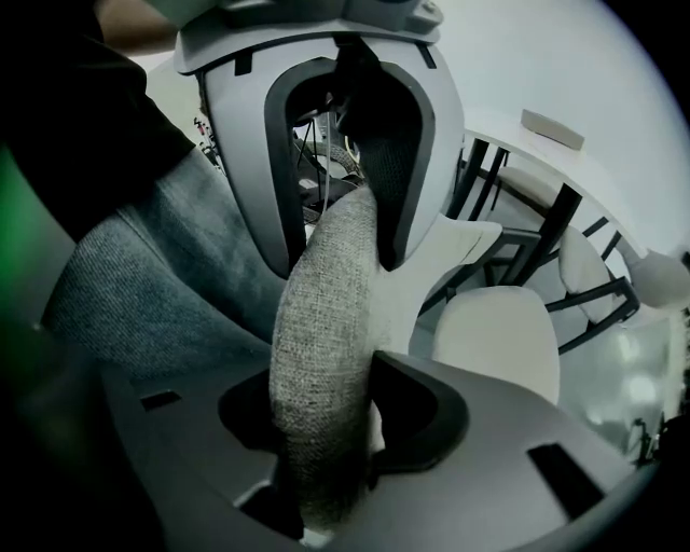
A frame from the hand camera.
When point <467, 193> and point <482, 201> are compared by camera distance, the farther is point <482, 201>.
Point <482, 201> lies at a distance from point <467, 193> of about 53 cm.
